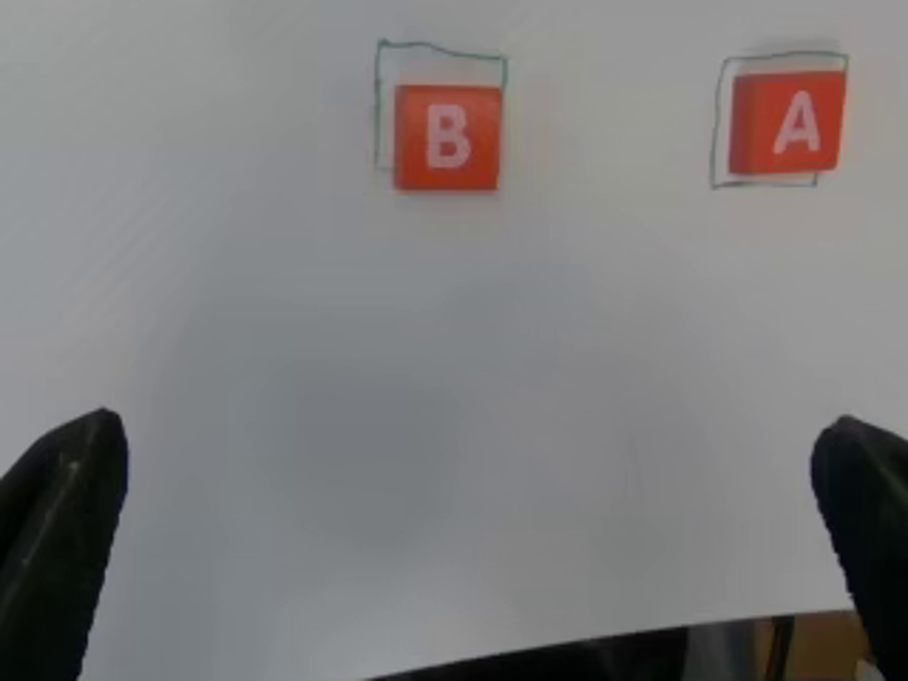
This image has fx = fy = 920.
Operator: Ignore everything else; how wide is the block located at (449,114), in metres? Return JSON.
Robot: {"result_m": 0.03}
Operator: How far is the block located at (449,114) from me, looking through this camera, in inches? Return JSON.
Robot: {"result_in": 10}
